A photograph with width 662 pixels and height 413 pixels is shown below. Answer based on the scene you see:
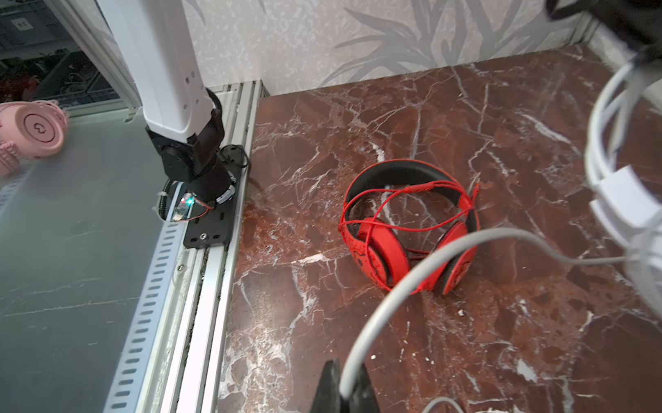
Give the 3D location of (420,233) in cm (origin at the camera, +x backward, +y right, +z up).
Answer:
(-38.6, 12.6, -3.6)

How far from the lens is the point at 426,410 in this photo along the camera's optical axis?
27.3 centimetres

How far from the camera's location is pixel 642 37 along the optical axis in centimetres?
17.1

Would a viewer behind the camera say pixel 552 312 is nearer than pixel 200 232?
Yes

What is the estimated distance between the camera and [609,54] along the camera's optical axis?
56.0 cm

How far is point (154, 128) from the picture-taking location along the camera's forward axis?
0.331m

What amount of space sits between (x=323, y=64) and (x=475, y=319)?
1.901 feet

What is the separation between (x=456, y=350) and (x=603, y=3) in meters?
0.301

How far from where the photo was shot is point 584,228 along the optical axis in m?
0.354

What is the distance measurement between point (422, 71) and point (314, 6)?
0.253m

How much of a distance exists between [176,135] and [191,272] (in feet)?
0.605

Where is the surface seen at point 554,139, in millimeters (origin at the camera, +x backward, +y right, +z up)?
(-444, 366, 102)

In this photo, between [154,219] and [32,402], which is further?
[154,219]

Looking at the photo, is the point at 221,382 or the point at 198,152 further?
the point at 198,152

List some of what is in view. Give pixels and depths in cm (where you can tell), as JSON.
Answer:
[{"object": "marble table", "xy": [511, 351], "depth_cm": 29.0}, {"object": "grey cable", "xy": [383, 308]}]

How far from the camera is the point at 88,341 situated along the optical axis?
1.208 ft

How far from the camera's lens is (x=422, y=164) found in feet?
1.340

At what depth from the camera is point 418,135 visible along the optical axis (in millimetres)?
494
